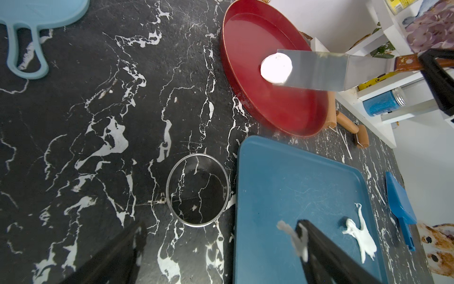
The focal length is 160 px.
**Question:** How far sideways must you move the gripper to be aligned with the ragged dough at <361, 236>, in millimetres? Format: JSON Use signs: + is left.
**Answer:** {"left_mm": -288}

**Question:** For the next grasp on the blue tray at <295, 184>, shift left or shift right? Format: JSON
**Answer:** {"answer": "right"}

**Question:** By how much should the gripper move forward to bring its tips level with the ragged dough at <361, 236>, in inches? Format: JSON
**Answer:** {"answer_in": 5.7}

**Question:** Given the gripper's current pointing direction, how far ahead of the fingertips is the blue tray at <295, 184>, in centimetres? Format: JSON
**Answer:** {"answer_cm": 15.3}

